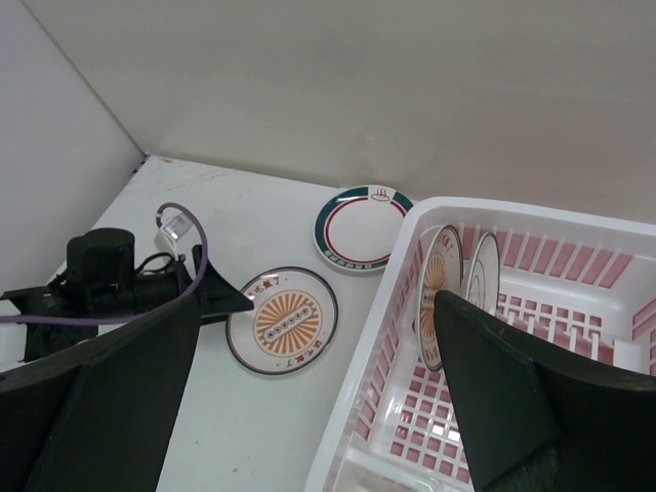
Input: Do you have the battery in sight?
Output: Nope
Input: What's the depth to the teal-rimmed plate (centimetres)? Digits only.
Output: 69.5
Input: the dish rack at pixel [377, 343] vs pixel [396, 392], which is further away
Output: pixel [396, 392]
